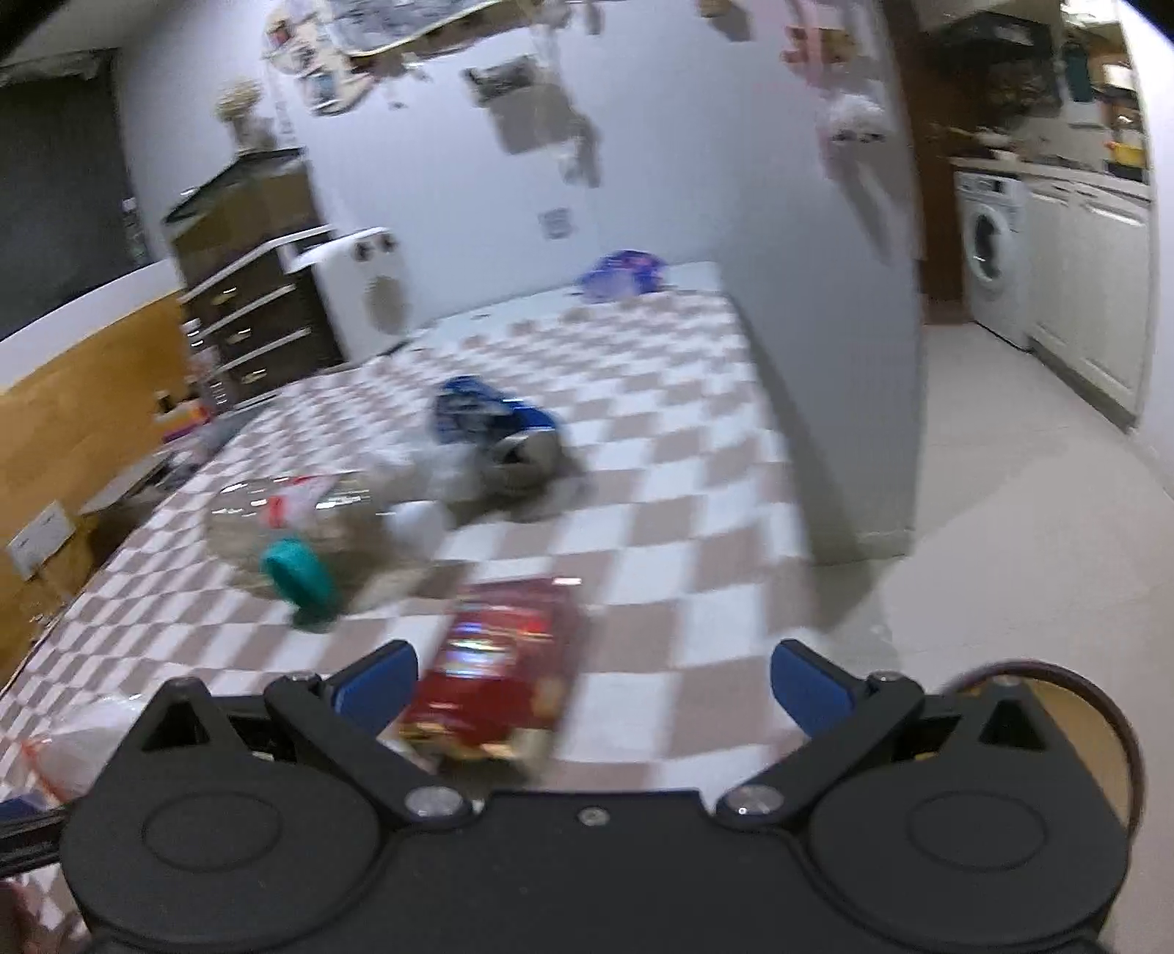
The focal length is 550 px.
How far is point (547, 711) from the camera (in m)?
0.195
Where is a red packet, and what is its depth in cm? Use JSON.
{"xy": [506, 661], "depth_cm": 19.6}
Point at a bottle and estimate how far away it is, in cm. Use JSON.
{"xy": [307, 522], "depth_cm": 28.4}
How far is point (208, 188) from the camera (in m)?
0.745
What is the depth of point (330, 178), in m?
0.908
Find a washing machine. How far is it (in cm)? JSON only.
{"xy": [991, 249], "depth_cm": 192.7}
